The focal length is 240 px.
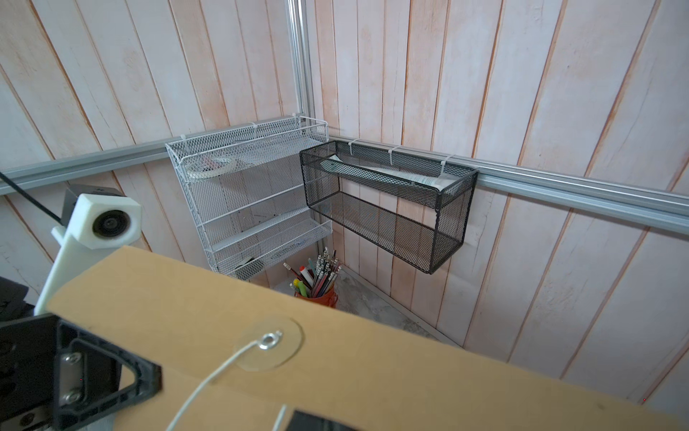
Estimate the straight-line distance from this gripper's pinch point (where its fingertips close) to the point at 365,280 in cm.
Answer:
66.0

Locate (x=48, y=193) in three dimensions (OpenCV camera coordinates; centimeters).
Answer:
(-49.7, -3.1, 42.3)

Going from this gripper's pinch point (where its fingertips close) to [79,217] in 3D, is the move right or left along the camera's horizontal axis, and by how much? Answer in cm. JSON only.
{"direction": "left", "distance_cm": 16.4}

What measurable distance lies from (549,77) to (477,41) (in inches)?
4.31

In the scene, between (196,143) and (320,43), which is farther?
(320,43)

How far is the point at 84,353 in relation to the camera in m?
0.150

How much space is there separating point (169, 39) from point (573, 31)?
652mm

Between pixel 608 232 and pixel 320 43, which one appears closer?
pixel 608 232

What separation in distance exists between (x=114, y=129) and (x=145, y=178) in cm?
9.6

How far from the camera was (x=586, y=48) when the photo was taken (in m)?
0.293

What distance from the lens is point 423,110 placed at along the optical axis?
0.461m

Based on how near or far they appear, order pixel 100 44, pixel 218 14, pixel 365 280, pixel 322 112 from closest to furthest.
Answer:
1. pixel 100 44
2. pixel 218 14
3. pixel 322 112
4. pixel 365 280

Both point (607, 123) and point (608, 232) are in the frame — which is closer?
point (607, 123)

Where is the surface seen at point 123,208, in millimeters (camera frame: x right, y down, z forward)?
(-145, -3, 169)

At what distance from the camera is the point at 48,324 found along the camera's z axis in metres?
0.146

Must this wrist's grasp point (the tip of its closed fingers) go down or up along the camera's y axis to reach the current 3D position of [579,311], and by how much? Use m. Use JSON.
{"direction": "down", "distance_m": 0.095}

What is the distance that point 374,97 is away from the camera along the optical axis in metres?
0.529

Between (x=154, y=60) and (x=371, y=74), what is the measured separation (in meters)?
0.433

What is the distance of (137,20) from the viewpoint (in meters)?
0.439

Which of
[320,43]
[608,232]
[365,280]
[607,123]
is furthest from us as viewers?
[365,280]

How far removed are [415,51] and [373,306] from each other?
54.9 centimetres

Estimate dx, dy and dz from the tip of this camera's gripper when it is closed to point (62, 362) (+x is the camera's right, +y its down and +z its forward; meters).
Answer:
(-0.161, 0.034, 0.049)

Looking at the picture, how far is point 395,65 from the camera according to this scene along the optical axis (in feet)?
1.547

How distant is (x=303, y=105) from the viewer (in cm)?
67.0

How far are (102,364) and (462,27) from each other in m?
0.547

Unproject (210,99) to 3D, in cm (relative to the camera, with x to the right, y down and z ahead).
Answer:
(-27.1, -23.9, 54.6)

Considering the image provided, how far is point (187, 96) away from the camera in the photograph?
51.7 centimetres
